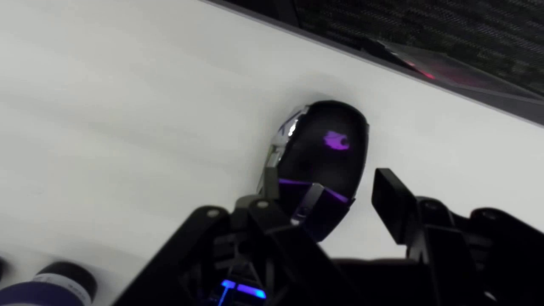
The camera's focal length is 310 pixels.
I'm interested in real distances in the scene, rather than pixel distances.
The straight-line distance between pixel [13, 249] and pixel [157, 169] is 18.6 cm.
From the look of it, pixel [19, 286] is 26.2 cm from the camera.
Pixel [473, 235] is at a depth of 11.3 cm.
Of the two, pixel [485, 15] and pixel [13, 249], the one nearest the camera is pixel [13, 249].
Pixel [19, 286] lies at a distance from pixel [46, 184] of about 8.9 cm.
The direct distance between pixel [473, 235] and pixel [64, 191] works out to 29.1 cm.
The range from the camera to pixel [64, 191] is 26.4 cm.
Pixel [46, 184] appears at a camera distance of 26.1 cm.
